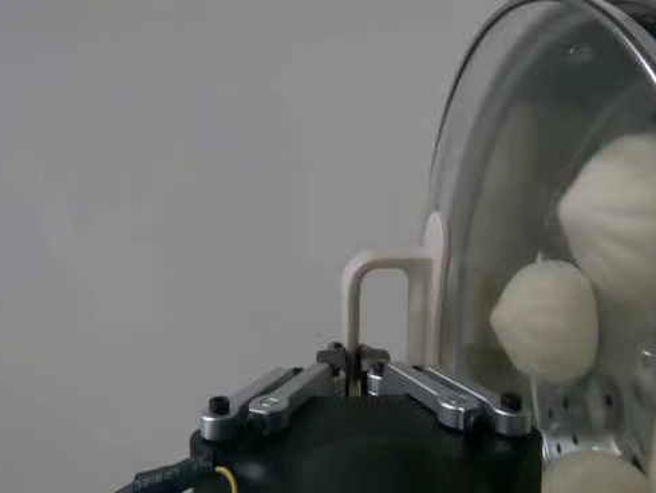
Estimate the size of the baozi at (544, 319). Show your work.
Physical size ≈ 7.3 cm
Opposite edges: (544, 261), (544, 381)
Size in pixels = 381 - 261 = 120 px
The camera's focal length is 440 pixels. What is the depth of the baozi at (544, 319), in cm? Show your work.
Depth = focal length × physical size / size in pixels = 440 × 7.3 / 120 = 26.8 cm
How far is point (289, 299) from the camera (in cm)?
55.6
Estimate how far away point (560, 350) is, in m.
0.252
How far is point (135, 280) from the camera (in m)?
0.557
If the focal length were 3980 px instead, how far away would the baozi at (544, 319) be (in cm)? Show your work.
Depth = focal length × physical size / size in pixels = 3980 × 7.3 / 120 = 242.1 cm
